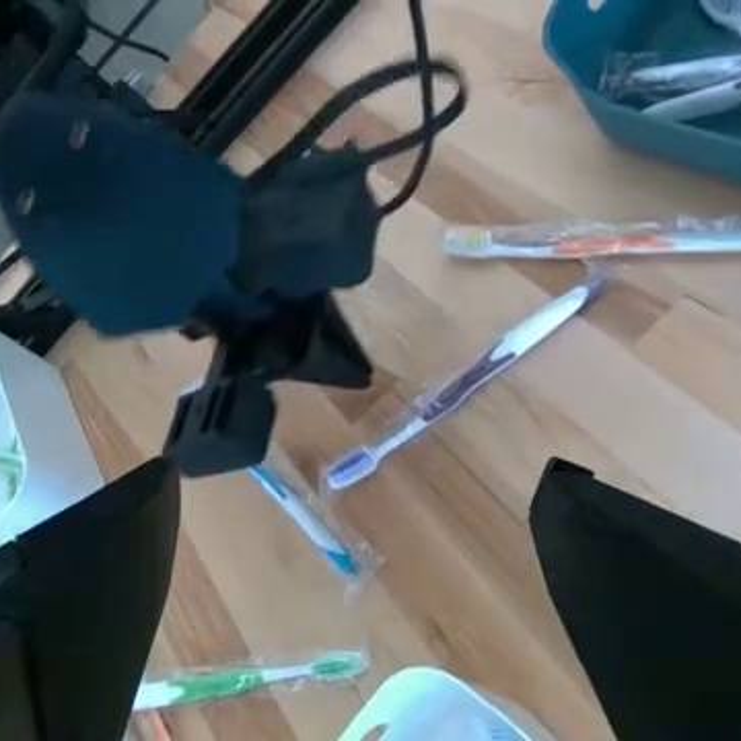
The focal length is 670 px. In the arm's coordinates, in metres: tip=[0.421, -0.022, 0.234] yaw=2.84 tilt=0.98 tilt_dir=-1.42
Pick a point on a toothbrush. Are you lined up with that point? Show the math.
Toothbrush: at (357, 466)
Going straight down, the gripper lands at: (621, 636)
Gap right in the image ≈ -0.122 m
Gap up in the image ≈ 0.100 m
Image right, in the arm's axes = (cos(yaw), sin(yaw)) = (cos(2.84), sin(2.84)) = (-0.955, 0.297)
Image up, in the arm's axes = (-sin(yaw), cos(yaw)) = (-0.297, -0.955)
Move = gap right × image right + gap up × image up = -0.122 × (-0.955, 0.297) + 0.100 × (-0.297, -0.955) = (0.087, -0.132) m
Target = tip + move = (0.421, -0.022) + (0.087, -0.132) = (0.508, -0.154) m
Length of the move = √(0.087² + (-0.132)²) = 0.158 m
Lined up (within 0.02 m)? 0.158 ≥ 0.02, so no
